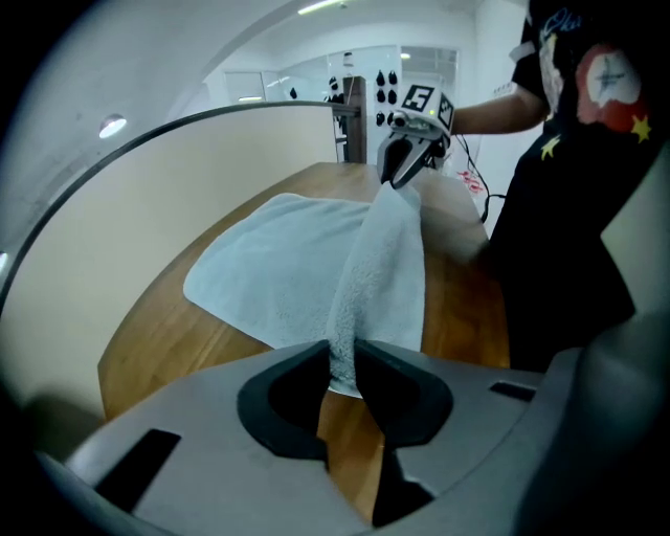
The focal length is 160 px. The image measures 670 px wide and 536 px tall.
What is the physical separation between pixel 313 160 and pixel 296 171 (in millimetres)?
121

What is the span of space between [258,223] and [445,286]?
348 mm

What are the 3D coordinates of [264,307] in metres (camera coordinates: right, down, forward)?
(-0.090, 0.050, 0.176)

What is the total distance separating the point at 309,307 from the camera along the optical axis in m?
0.17

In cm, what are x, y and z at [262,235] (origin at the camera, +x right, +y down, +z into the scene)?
(-14.3, -5.8, 27.4)

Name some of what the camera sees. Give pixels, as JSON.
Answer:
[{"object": "curved beige partition", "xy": [158, 209]}, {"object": "cloth", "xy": [357, 282]}]

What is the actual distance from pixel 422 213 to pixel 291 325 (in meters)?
0.31

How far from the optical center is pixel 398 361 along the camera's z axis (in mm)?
70

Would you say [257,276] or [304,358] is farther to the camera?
[257,276]

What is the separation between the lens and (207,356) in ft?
0.45

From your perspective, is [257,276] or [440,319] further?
[257,276]

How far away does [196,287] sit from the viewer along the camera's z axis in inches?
8.02

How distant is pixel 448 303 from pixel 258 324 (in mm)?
222

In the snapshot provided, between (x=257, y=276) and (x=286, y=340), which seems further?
(x=257, y=276)

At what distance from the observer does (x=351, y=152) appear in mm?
1062

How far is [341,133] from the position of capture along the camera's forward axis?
893 millimetres

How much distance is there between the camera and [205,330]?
0.522 feet

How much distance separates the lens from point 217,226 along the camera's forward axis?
328 millimetres
